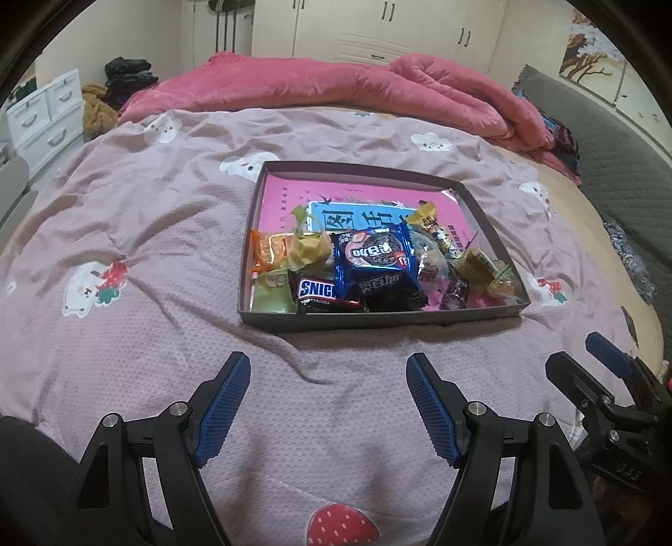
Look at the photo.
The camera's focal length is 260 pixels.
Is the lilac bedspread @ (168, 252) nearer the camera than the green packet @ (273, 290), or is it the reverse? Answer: The green packet is nearer.
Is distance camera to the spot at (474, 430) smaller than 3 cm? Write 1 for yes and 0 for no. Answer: 0
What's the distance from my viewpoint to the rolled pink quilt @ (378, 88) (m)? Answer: 0.572 m or so.
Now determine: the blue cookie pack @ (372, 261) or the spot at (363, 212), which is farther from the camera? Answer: The spot at (363, 212) sits farther back.
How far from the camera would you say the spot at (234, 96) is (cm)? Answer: Estimated at 48.1 cm.
